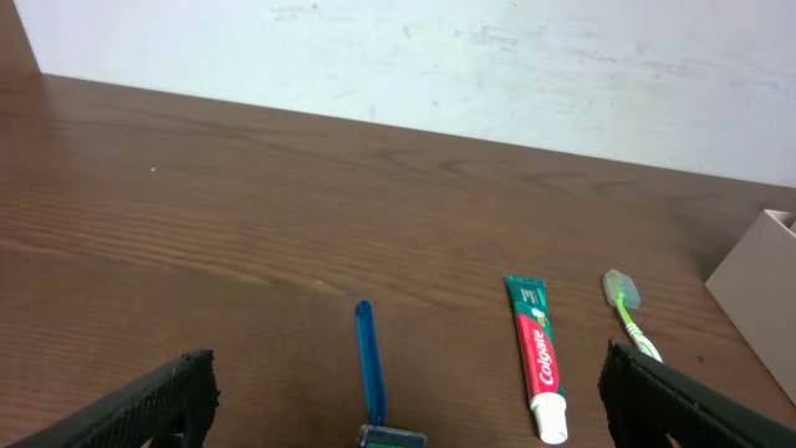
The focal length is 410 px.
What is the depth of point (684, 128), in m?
0.572
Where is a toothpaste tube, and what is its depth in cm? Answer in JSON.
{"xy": [526, 288], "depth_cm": 34.0}
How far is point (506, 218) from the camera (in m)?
0.443
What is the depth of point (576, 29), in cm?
50.4
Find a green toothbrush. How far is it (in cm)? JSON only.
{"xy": [623, 296], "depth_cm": 34.7}
